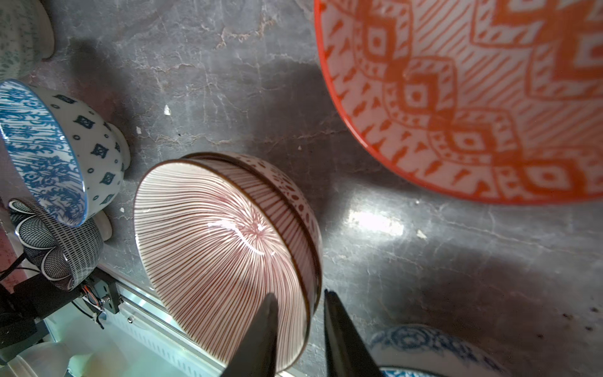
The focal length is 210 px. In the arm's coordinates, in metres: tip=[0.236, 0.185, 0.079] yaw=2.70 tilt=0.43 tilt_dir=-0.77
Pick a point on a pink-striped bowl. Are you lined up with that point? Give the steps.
Pink-striped bowl: at (215, 248)
Where the gripper would land: (337, 228)
Offset right in the image ≈ -0.077 m
Offset up in the image ≈ -0.012 m
Image right, in the arm's axes = (cos(yaw), sin(yaw)) = (cos(2.70), sin(2.70)) = (-0.904, 0.427)
Image up, in the arm's axes = (-sin(yaw), cos(yaw)) = (-0.427, -0.904)
Move = offset right * image right + offset up * image up = -0.077 * (-0.904, 0.427) + (-0.012) * (-0.427, -0.904) = (0.075, -0.022) m
Goal = tip + move = (0.236, 0.185) + (0.075, -0.022) = (0.311, 0.163) m
Distance to move = sqrt(0.075^2 + (-0.022)^2) = 0.078 m
Lined up (within 0.02 m)? 0.078 >= 0.02, so no
